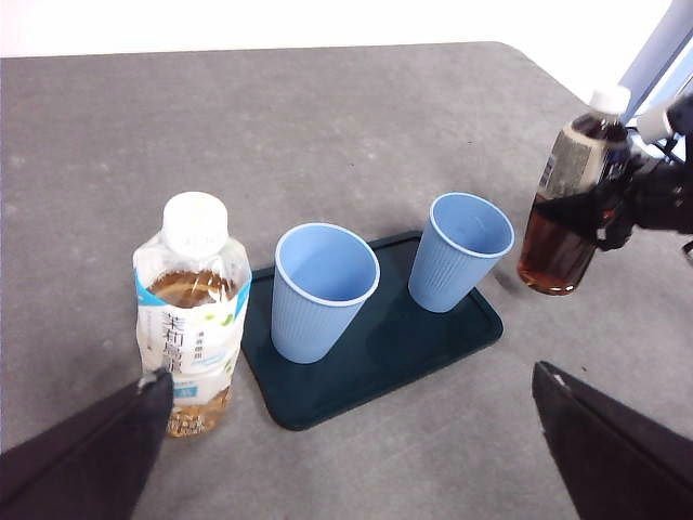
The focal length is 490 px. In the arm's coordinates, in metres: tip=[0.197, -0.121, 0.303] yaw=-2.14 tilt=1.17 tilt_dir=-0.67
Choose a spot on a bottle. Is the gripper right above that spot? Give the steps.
Bottle: pixel (557, 256)
Going straight down, the gripper lands: below the picture
Error right in the picture ≈ 0.261 m
Error up in the picture ≈ 0.303 m
Picture right, in the arm's axes = (cos(yaw), sin(yaw)) = (cos(-2.14), sin(-2.14)) = (-0.539, -0.842)
Picture up, in the arm's axes = (-sin(yaw), cos(yaw)) = (0.842, -0.539)
Move = error right × picture right + error up × picture up = 0.261 × (-0.539, -0.842) + 0.303 × (0.842, -0.539) = (0.114, -0.383) m
Goal = tip + move = (0.197, -0.121) + (0.114, -0.383) = (0.311, -0.504) m
Distance to move = √(0.114² + (-0.383)²) = 0.400 m
Lined up (within 0.02 m)? 0.400 ≥ 0.02, so no
